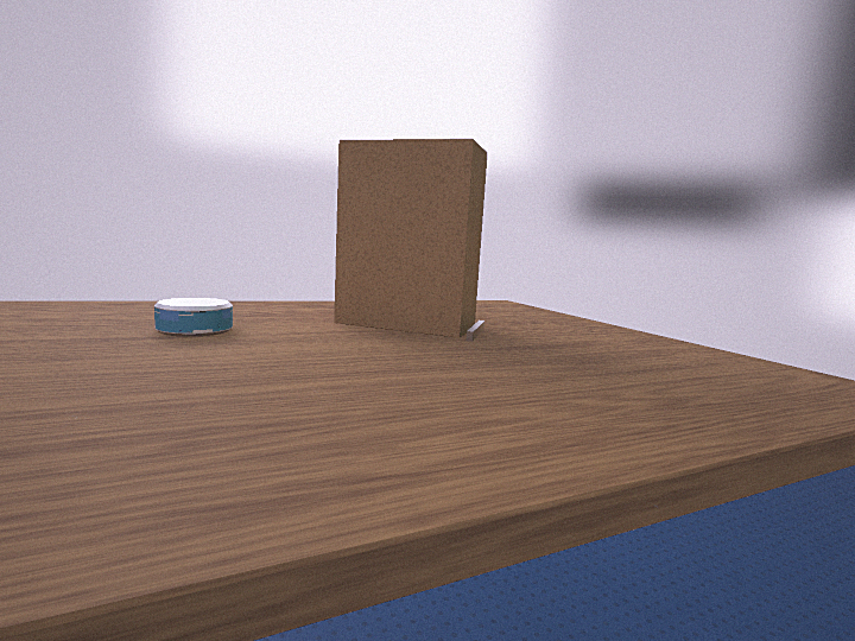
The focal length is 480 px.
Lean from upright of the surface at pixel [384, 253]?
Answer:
Approx. 0 degrees.
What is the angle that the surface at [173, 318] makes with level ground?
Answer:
Approx. 90 degrees.
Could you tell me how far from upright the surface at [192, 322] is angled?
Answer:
Approx. 0 degrees.
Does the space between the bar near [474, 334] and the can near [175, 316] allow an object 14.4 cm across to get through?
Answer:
Yes.
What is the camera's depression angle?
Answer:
Approx. 9 degrees.
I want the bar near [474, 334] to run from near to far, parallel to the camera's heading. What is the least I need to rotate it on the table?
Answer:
Approx. 15 degrees.
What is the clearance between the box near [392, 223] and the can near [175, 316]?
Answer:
Approx. 13.9 cm.
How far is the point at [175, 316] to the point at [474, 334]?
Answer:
Approx. 35.6 cm.
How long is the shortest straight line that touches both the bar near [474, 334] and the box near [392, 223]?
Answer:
Approx. 0.6 cm.
